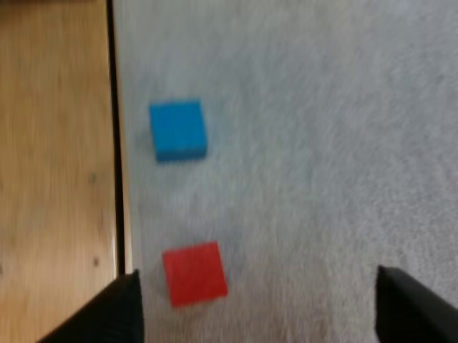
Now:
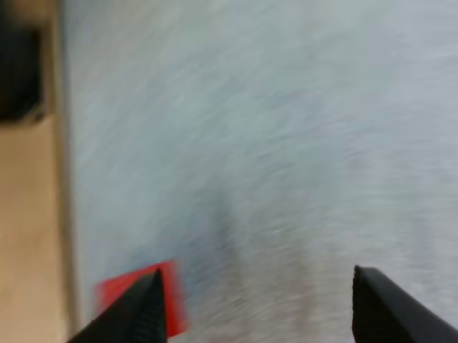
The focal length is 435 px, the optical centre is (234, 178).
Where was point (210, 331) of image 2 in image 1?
[224, 168]
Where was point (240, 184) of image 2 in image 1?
[262, 57]
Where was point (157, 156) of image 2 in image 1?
[194, 25]
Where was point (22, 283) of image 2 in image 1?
[74, 108]
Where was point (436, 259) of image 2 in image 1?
[424, 139]
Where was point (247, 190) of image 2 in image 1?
[268, 62]
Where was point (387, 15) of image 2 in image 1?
out of view
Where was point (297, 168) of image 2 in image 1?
[313, 50]
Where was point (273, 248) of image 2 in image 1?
[284, 112]
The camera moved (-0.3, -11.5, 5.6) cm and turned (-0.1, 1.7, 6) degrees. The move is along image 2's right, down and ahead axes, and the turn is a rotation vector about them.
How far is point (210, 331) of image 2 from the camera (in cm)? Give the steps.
Match in image 1: (224, 168)
Lens distortion: small
Without the rotation = (224, 168) rotated by (0.1, -1.7, -6) degrees = (210, 169)
Parallax in y = 169 - 331 = -162 px
Pixels from centre = 169 - 178 = -9 px
Depth = (focal length * move down - pixels from centre * move ahead) / parallax = (435 * (-11.5) - (-9) * 5.6) / (-162) = (-5002.5 - (-50.4)) / (-162) = -4952.1 / (-162) = 30.6 cm
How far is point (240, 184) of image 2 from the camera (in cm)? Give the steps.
Match in image 1: (262, 57)
Lens distortion: small
Without the rotation = (262, 57) rotated by (0.1, -1.7, -6) degrees = (236, 55)
Parallax in y = 55 - 184 = -129 px
Pixels from centre = 55 - 178 = -123 px
Depth = (focal length * move down - pixels from centre * move ahead) / parallax = (435 * (-11.5) - (-123) * 5.6) / (-129) = (-5002.5 - (-688.8)) / (-129) = -4313.7 / (-129) = 33.4 cm
